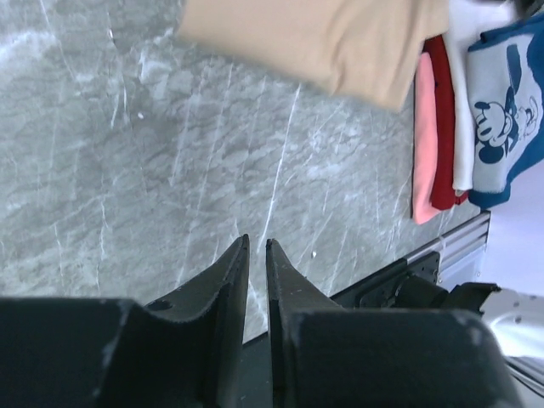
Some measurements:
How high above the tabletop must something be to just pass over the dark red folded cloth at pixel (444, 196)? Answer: 4.6 cm
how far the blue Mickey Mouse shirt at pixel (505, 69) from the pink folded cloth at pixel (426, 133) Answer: 10.6 cm
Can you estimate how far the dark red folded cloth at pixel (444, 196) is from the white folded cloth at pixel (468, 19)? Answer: 21.9 cm
